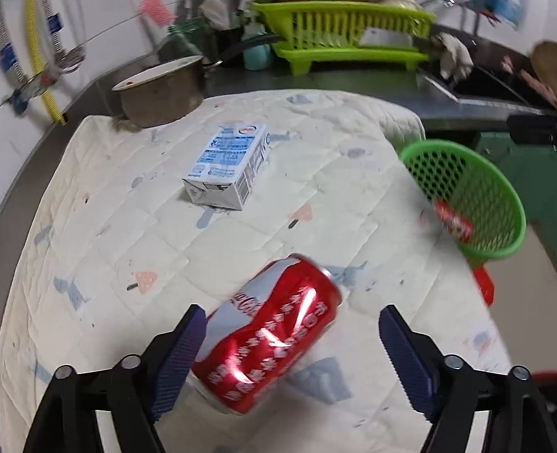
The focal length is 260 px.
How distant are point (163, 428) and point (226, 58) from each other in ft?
1.839

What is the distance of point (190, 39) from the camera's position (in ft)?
1.580

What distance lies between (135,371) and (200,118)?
1.404ft

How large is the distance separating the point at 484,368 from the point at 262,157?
32.5cm

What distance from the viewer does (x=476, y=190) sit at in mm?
436

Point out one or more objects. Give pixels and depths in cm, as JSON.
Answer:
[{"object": "saucepan", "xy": [159, 92], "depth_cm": 37.0}, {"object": "white quilted cover", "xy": [99, 240], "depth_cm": 27.8}, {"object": "red drink can", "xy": [273, 338], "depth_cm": 14.2}]

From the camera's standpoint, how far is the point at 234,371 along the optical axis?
5.11 inches

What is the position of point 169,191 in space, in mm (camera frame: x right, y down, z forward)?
(-138, -46, 311)

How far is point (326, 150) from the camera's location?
0.323 metres

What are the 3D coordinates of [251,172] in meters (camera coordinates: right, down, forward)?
(-0.030, -0.058, 0.280)

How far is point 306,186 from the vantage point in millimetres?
289

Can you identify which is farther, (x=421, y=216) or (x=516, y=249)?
(x=516, y=249)

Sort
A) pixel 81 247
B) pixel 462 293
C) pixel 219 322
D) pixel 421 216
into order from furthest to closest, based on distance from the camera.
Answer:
pixel 81 247
pixel 421 216
pixel 462 293
pixel 219 322

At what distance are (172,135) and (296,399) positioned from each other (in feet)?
1.346

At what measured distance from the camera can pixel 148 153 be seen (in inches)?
14.74

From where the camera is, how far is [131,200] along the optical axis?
0.313 m

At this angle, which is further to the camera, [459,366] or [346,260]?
[346,260]

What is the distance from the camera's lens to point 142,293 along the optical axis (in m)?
0.230
